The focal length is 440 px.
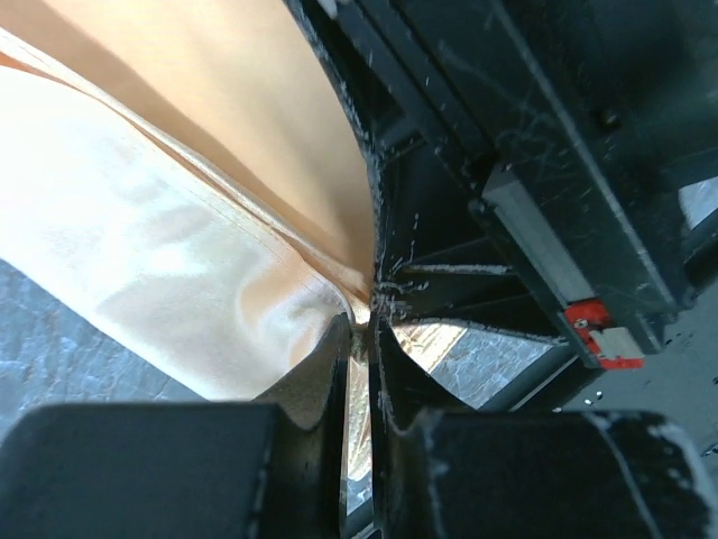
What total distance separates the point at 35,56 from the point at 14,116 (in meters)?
0.023

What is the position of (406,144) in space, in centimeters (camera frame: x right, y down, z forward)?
(0.9, -2.7, 9.4)

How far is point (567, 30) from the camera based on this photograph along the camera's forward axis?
6.2cm

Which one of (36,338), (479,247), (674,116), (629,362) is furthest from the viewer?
(36,338)

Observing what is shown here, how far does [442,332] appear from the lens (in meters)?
0.181

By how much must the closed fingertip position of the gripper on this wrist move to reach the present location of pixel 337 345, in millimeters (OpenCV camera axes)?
(-6, 1, -33)

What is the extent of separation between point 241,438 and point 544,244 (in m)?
0.063

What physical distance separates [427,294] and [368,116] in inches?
2.62

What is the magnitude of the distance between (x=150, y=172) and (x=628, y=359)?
16.4cm

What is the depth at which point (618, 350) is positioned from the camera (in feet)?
0.279

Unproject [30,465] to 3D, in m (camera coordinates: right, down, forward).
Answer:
(-0.024, 0.014, 0.032)

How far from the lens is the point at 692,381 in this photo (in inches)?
7.42

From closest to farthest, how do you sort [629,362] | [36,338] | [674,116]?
[674,116] < [629,362] < [36,338]

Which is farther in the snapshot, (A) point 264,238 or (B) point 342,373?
(A) point 264,238

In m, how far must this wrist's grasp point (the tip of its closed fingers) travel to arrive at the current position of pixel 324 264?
0.040

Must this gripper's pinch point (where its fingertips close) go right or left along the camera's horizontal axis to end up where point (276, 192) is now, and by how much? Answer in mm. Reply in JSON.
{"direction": "left", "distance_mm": 33}

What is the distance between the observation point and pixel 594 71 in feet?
0.208

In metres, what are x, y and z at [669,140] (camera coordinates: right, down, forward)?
(0.046, -0.020, 0.065)

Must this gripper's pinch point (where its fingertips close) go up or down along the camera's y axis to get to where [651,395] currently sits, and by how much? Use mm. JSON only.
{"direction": "down", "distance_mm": 36}

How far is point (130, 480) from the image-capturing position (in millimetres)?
31

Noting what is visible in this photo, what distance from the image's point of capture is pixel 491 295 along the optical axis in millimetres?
128

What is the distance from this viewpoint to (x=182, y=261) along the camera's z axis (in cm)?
17.4

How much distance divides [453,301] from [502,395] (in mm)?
76

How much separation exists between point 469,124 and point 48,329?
0.614 feet

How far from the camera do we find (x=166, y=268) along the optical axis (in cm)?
17.4

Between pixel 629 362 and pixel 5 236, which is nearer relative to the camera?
pixel 629 362

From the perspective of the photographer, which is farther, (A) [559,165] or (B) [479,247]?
(B) [479,247]
